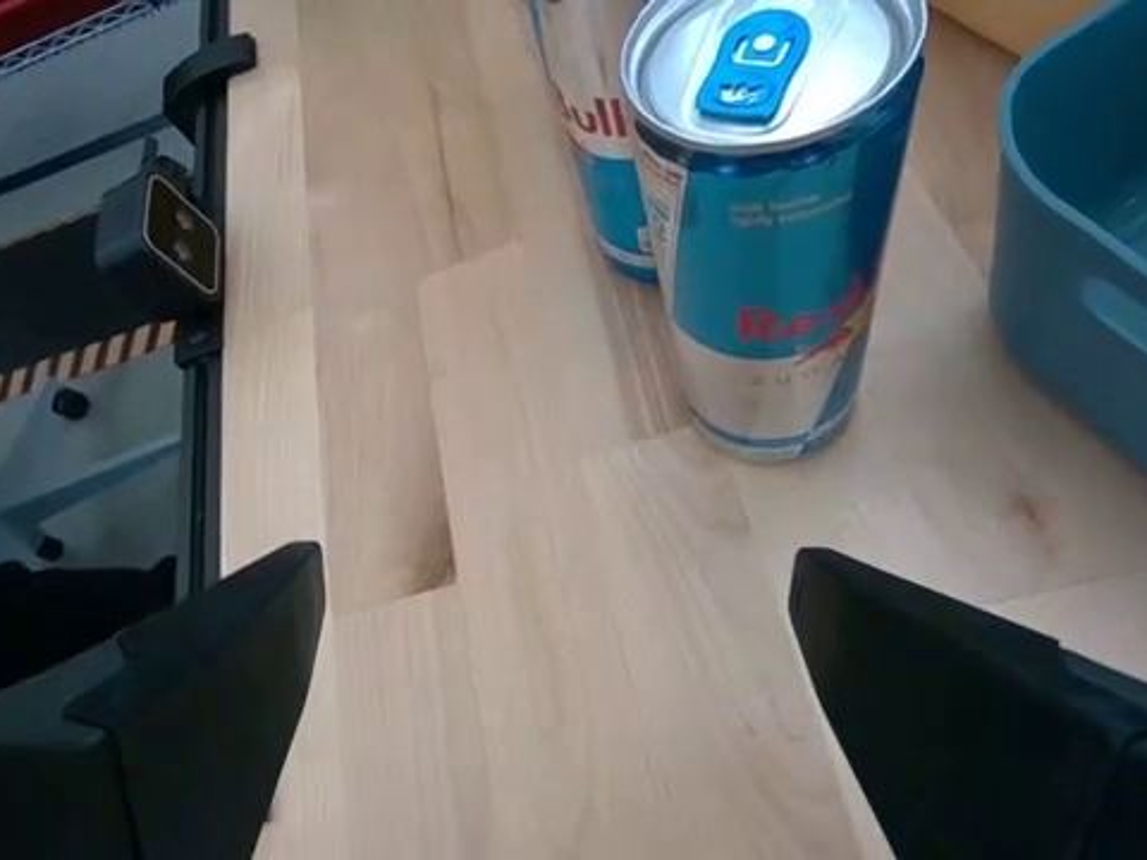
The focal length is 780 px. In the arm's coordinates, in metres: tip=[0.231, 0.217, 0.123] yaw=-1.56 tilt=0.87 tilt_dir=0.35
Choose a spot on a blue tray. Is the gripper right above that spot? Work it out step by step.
Blue tray: pixel (1119, 278)
Where the gripper would land: (693, 688)
Offset right in the picture ≈ 0.104 m
Offset up in the picture ≈ 0.069 m
Picture right, in the arm's axes = (cos(yaw), sin(yaw)) = (cos(-1.56), sin(-1.56)) = (0.011, -1.000)
Picture up, in the arm's axes = (-sin(yaw), cos(yaw)) = (1.000, 0.011)
Move = offset right · picture right + offset up · picture up = 0.104 · (0.011, -1.000) + 0.069 · (1.000, 0.011) = (0.070, -0.103) m
Goal = tip + move = (0.231, 0.217) + (0.070, -0.103) = (0.301, 0.114) m
Distance to move = √(0.070² + (-0.103)²) = 0.125 m
Lined up (within 0.02 m)? 0.125 ≥ 0.02, so no
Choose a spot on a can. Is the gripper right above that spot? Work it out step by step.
Can: pixel (768, 82)
Where the gripper would land: (693, 688)
Offset right in the picture ≈ 0.040 m
Offset up in the picture ≈ 0.085 m
Picture right, in the arm's axes = (cos(yaw), sin(yaw)) = (cos(-1.56), sin(-1.56)) = (0.011, -1.000)
Picture up, in the arm's axes = (-sin(yaw), cos(yaw)) = (1.000, 0.011)
Move = offset right · picture right + offset up · picture up = 0.040 · (0.011, -1.000) + 0.085 · (1.000, 0.011) = (0.085, -0.039) m
Goal = tip + move = (0.231, 0.217) + (0.085, -0.039) = (0.316, 0.178) m
Distance to move = √(0.085² + (-0.039)²) = 0.094 m
Lined up (within 0.02 m)? 0.094 ≥ 0.02, so no
